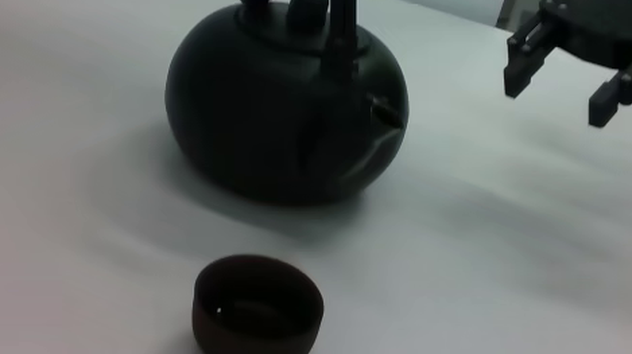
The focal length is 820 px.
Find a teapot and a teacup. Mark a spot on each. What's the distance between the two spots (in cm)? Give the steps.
Teapot: pixel (287, 101), depth ≈ 39.6 cm
Teacup: pixel (256, 312), depth ≈ 35.1 cm
Difference across the image ≈ 8.9 cm
Depth difference = 39.6 − 35.1 = 4.5 cm
Straight-line distance = √(difference across the image² + depth difference²) = √(8.9² + 4.5²) = 10.0 cm
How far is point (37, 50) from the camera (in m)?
0.55
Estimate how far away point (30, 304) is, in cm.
33.1
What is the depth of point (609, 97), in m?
0.41
